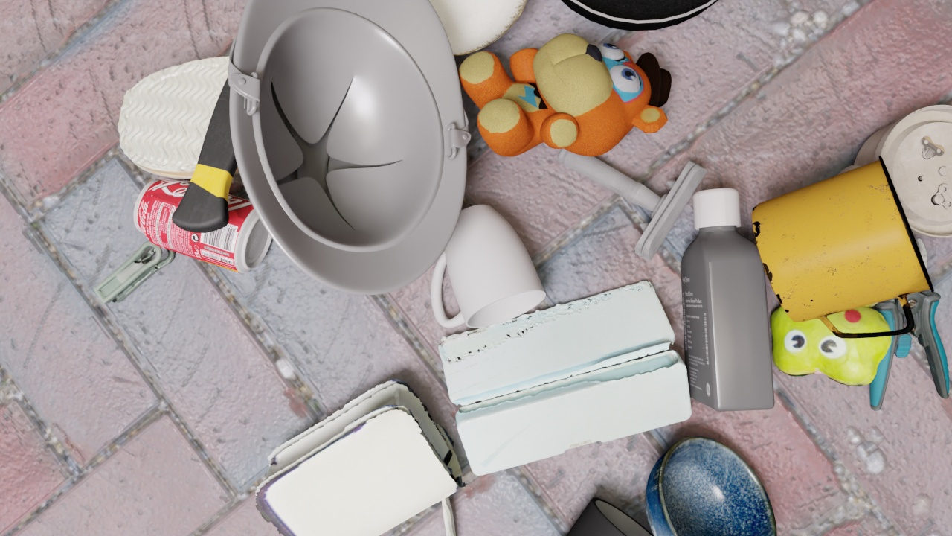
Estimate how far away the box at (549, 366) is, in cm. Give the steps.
Opposite edges: (455, 419), (680, 357)
Physical size ~ 20.2 cm
Size in the image = sqrt((680 - 455)**2 + (419 - 357)**2) = 233 px
Focal length ~ 680 px
Depth = focal length * physical size / size in the image = 680 * 20.2 / 233 = 59.0 cm
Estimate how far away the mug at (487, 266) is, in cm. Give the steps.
Opposite edges: (484, 204), (484, 327)
Physical size ~ 10.6 cm
Size in the image = 327 - 204 = 123 px
Depth = focal length * physical size / size in the image = 680 * 10.6 / 123 = 58.6 cm
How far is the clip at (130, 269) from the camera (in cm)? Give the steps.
Opposite edges: (101, 301), (167, 249)
Physical size ~ 7.7 cm
Size in the image = sqrt((167 - 101)**2 + (301 - 249)**2) = 84 px
Depth = focal length * physical size / size in the image = 680 * 7.7 / 84 = 62.3 cm
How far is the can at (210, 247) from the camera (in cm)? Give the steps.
Opposite edges: (134, 204), (270, 245)
Physical size ~ 12.6 cm
Size in the image = sqrt((270 - 134)**2 + (245 - 204)**2) = 142 px
Depth = focal length * physical size / size in the image = 680 * 12.6 / 142 = 60.3 cm
